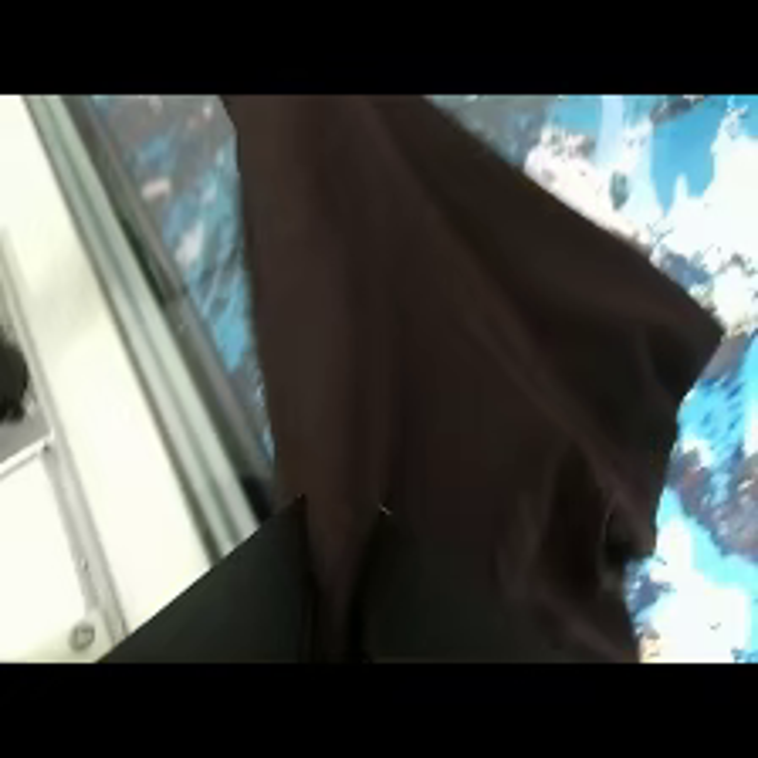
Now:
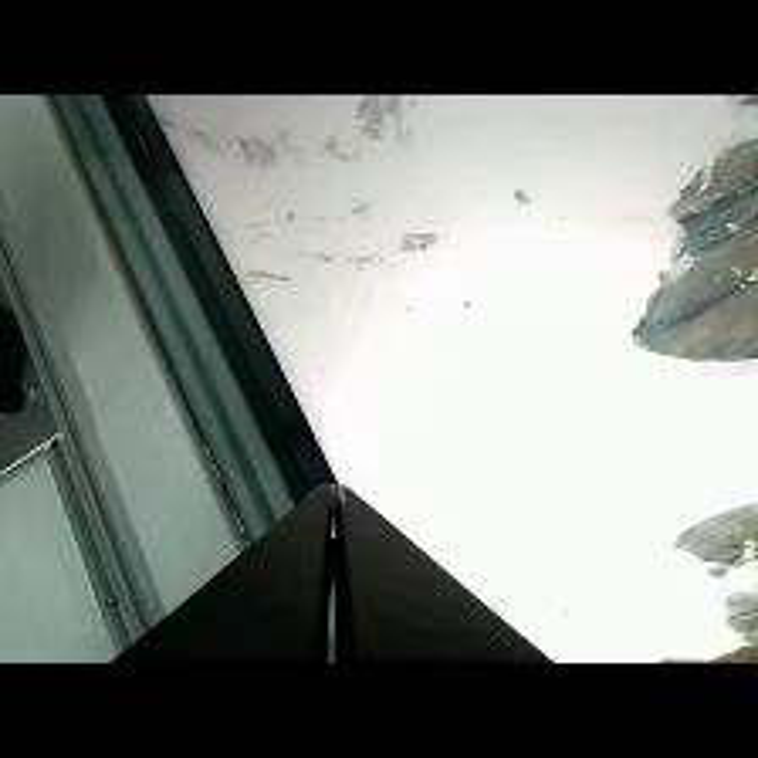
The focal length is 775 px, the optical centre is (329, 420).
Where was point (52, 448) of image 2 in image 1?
[44, 452]
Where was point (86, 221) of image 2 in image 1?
[89, 282]
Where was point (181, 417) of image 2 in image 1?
[154, 426]
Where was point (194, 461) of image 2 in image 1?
[163, 460]
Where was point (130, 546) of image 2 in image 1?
[103, 527]
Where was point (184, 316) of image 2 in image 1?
[163, 350]
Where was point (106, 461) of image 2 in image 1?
[89, 462]
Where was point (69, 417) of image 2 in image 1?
[61, 428]
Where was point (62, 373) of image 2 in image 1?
[58, 395]
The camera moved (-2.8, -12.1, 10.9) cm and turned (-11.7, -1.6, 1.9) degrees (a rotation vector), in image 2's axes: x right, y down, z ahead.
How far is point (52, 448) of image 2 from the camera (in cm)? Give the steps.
In image 1: (44, 452)
Lens distortion: small
With the camera's turn undone = (44, 452) rotated by (11.7, 1.6, -1.9) degrees = (64, 302)
Disparity in y = 302 - 448 = -146 px
Pixels from centre = 302 - 420 = -118 px
Depth = (focal length · move down - pixels from centre · move ahead) / disparity = (775 · (-12.1) - (-118) · 10.9) / (-146) = (-9377.5 - (-1286.2)) / (-146) = -8091.3 / (-146) = 55.4 cm
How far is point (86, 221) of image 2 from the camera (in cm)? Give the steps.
In image 1: (89, 282)
Lens distortion: small
With the camera's turn undone = (89, 282) rotated by (11.7, 1.6, -1.9) degrees = (92, 120)
Disparity in y = 120 - 221 = -101 px
Pixels from centre = 120 - 420 = -300 px
Depth = (focal length · move down - pixels from centre · move ahead) / disparity = (775 · (-12.1) - (-300) · 10.9) / (-101) = (-9377.5 - (-3270)) / (-101) = -6107.5 / (-101) = 60.5 cm
